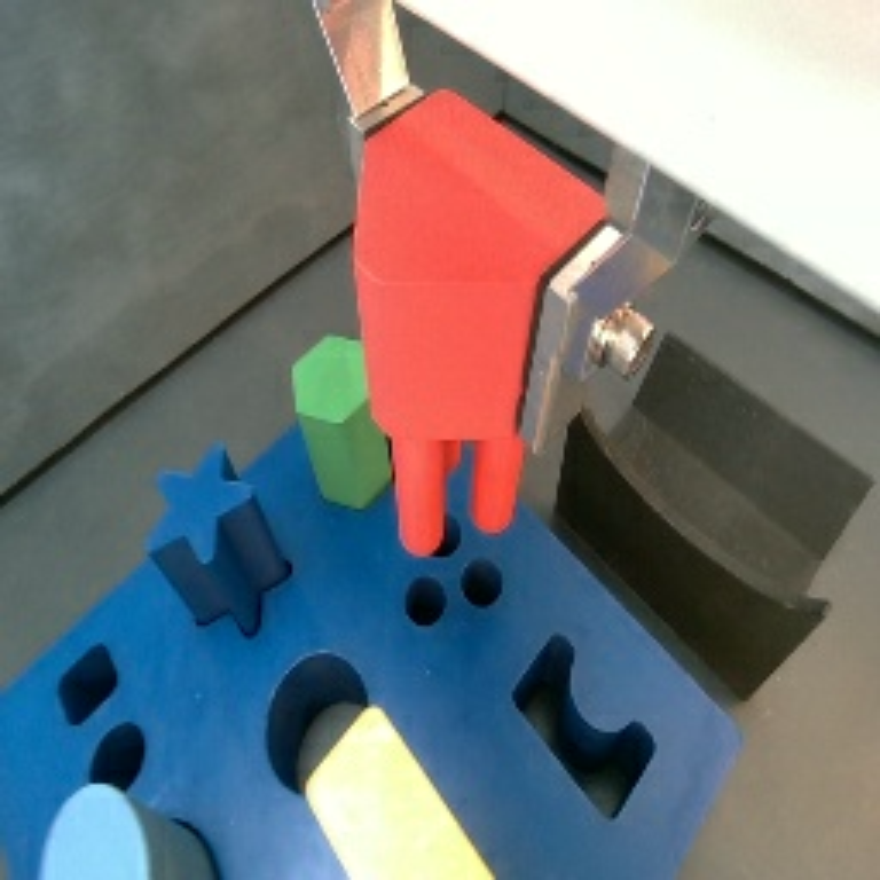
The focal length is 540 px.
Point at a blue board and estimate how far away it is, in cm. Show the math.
Pixel: (565, 740)
Edges: (46, 654), (665, 654)
Size in the image = 665 - 46 = 619 px
Actual size ~ 27.2 cm
Depth = focal length * actual size / size in the image = 540 * 27.2 / 619 = 23.7 cm
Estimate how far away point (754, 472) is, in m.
0.300
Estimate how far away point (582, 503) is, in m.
0.291
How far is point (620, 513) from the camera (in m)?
0.269
